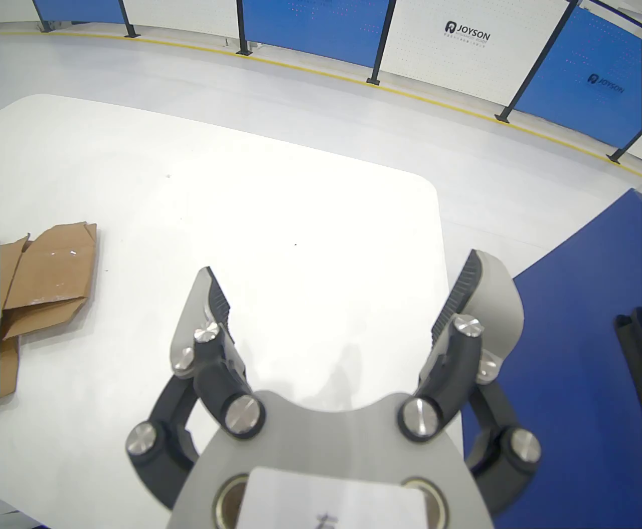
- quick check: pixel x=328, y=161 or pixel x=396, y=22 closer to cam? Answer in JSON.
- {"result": "pixel x=328, y=161"}
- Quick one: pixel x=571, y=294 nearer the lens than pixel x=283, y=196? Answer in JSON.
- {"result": true}
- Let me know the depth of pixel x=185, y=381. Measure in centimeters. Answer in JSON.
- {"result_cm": 7.8}
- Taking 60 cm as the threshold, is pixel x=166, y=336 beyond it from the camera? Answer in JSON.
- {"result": false}
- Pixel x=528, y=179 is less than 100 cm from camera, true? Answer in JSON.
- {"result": false}
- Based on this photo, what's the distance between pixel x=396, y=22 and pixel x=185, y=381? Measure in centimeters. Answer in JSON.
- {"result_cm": 312.2}
